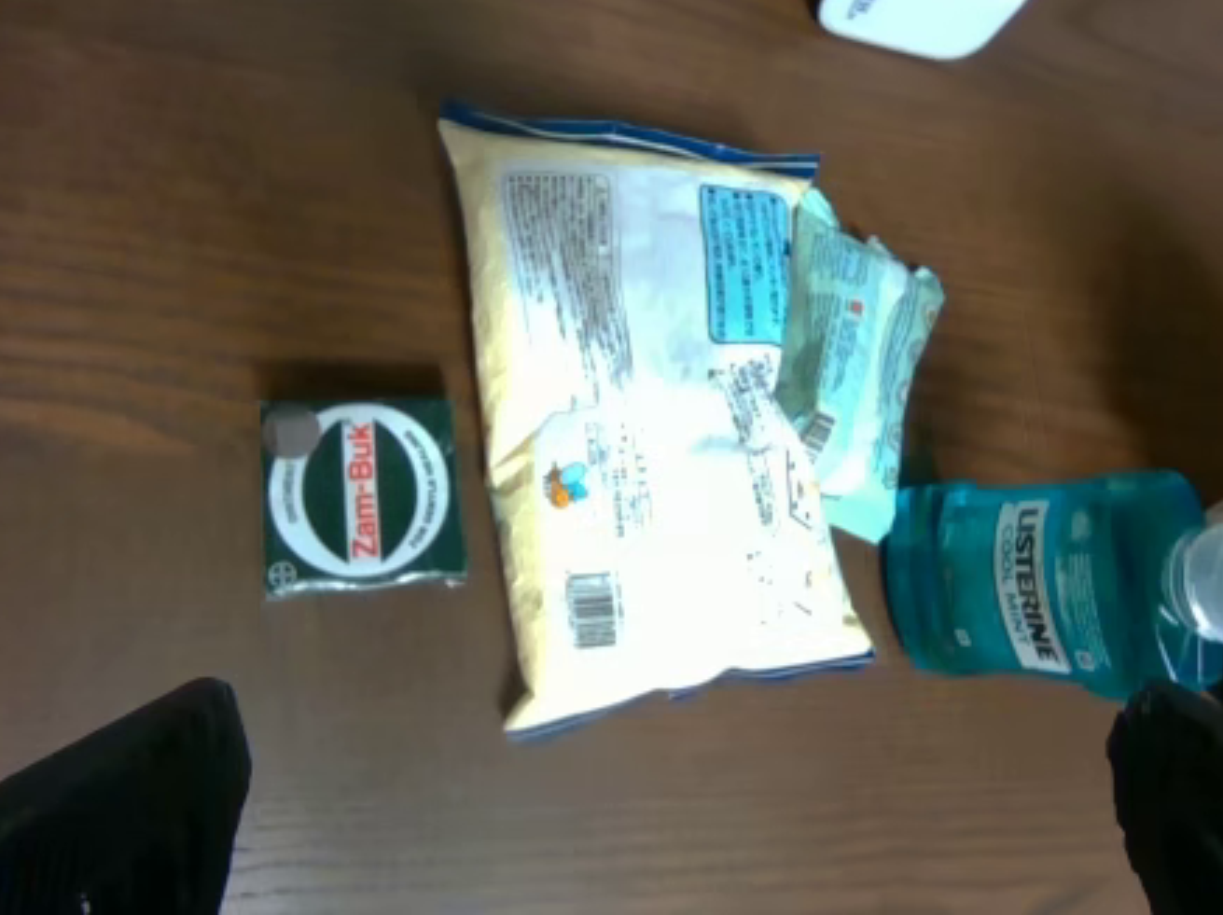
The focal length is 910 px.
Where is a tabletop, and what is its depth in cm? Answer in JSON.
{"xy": [104, 244], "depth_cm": 29.9}
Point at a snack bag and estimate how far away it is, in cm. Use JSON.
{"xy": [636, 412], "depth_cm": 30.3}
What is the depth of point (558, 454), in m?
0.309
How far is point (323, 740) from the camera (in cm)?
29.8
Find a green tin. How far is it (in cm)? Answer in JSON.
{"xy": [359, 496], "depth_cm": 29.1}
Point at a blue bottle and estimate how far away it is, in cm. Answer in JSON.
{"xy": [1042, 580], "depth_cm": 29.7}
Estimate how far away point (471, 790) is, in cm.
31.2
